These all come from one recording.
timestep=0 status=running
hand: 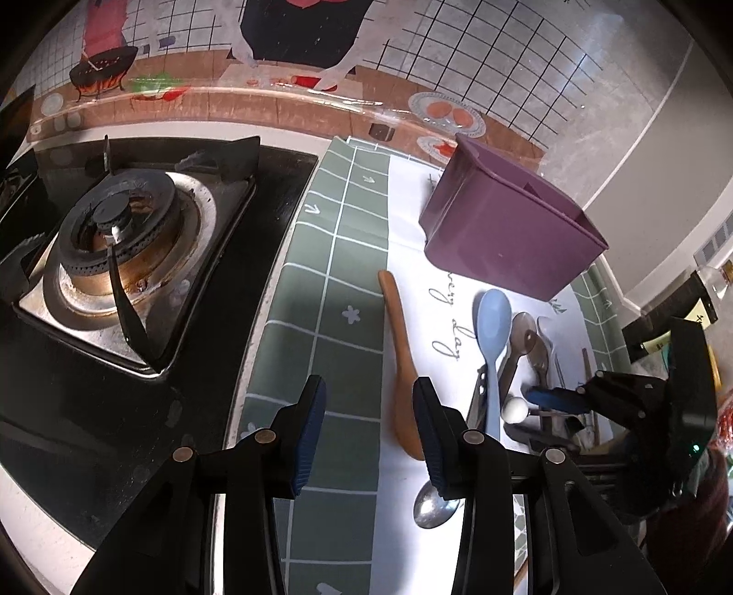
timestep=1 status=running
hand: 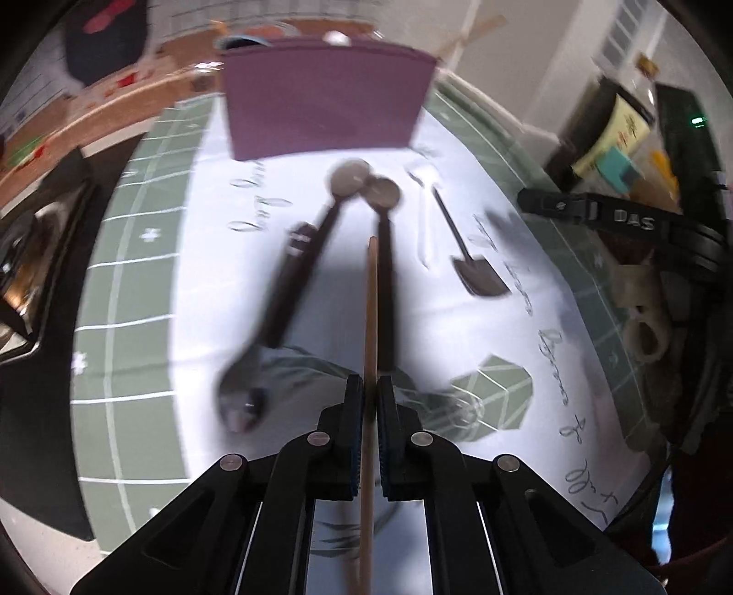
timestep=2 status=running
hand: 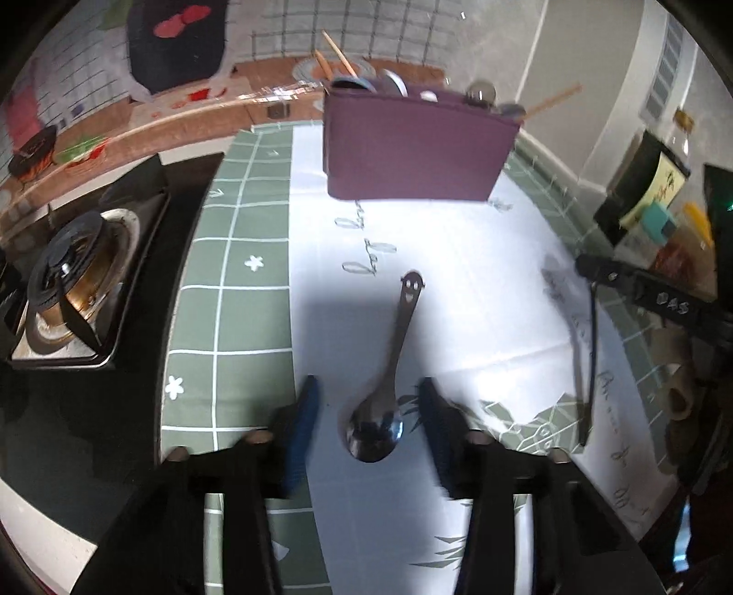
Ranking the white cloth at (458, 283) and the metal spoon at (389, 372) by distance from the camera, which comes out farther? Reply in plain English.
The white cloth is more distant.
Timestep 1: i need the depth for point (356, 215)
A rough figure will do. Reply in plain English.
The camera is 196mm from point (356, 215).
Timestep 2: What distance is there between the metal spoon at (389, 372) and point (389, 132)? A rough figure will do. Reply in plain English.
approx 183mm
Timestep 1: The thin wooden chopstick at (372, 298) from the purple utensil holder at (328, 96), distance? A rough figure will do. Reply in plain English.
Looks like 171mm.
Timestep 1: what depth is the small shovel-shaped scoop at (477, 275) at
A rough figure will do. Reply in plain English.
It's roughly 189mm from the lens.
